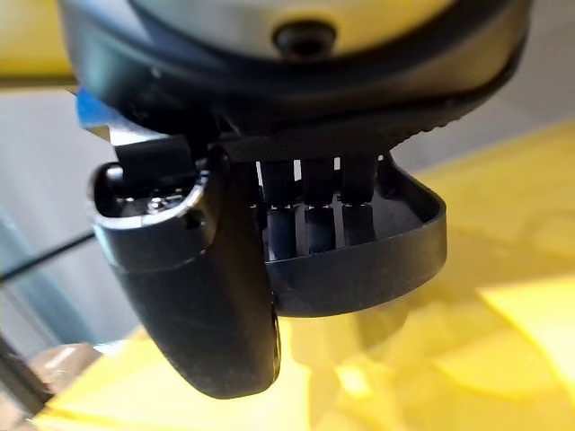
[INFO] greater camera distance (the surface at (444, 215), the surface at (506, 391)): surface at (506, 391)
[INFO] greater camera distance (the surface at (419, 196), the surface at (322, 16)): surface at (419, 196)
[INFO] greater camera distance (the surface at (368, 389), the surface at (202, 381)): surface at (368, 389)
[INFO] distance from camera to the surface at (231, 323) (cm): 6.4
